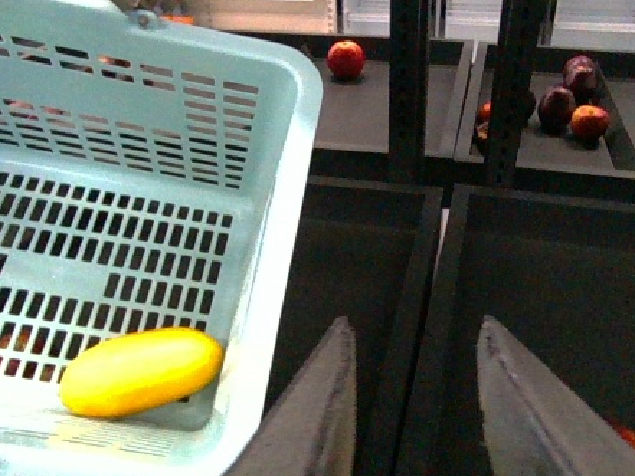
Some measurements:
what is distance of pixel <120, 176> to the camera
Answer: 54.3 centimetres from the camera.
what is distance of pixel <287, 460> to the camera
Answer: 6.6 centimetres from the camera.
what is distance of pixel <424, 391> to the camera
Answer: 55.0 centimetres from the camera.
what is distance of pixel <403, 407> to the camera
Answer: 54.4 centimetres from the camera.
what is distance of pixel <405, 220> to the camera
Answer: 86.3 centimetres from the camera.
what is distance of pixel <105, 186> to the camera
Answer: 54.4 centimetres from the camera.
